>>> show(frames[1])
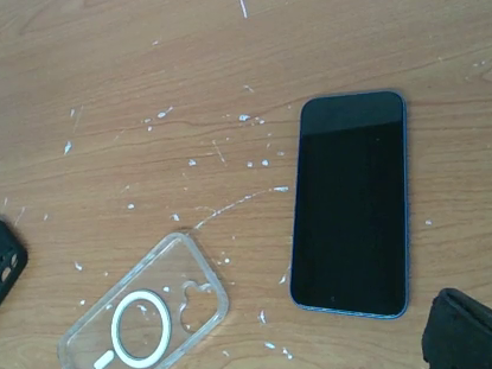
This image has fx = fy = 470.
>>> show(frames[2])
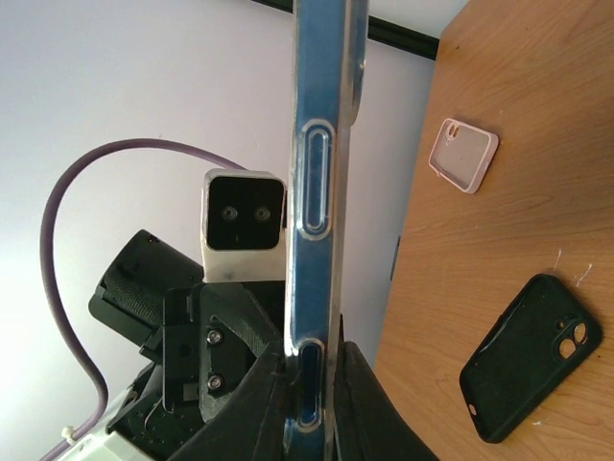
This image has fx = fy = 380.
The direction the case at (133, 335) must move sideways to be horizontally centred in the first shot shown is right.
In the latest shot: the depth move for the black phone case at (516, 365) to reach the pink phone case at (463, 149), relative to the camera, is farther
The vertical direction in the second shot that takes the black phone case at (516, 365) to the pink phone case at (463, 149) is up.
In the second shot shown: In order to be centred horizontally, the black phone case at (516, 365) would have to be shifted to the left.
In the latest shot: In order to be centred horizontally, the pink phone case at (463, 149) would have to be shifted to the left.
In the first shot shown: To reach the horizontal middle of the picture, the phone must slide left.
